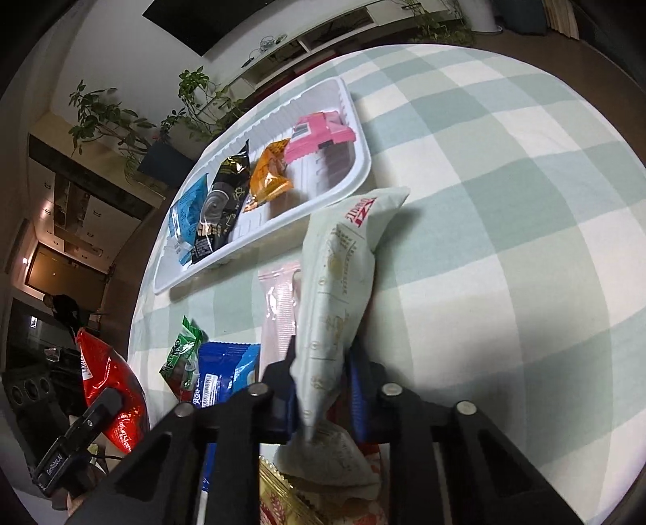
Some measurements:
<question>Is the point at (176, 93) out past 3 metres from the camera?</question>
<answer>No</answer>
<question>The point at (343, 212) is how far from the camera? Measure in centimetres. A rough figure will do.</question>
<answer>It's 11 centimetres away.</answer>
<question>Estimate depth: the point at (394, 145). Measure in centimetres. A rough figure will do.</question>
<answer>Its depth is about 15 centimetres.</answer>
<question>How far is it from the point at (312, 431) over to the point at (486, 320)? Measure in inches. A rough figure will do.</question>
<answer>Roughly 3 inches.</answer>
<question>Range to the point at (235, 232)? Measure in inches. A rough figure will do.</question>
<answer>Roughly 9 inches from the viewpoint.</answer>
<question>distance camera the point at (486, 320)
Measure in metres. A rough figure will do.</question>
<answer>Somewhere near 0.09 metres.</answer>
